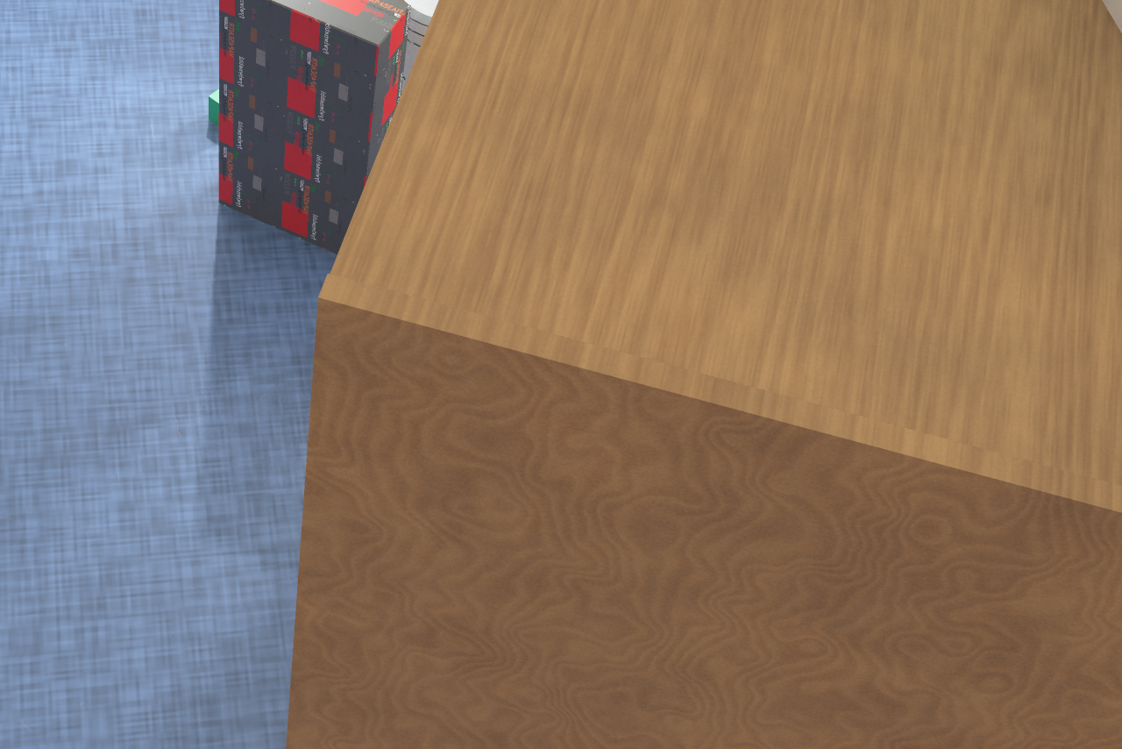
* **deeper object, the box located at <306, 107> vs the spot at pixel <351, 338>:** The box located at <306, 107>
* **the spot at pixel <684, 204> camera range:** 20.5 inches
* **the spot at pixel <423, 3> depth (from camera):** 44.3 inches
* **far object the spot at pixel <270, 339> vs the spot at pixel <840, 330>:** The spot at pixel <270, 339>
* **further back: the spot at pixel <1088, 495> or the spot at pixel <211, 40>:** The spot at pixel <211, 40>
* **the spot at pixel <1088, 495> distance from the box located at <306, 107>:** 26.2 inches
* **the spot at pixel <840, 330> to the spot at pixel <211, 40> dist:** 32.5 inches
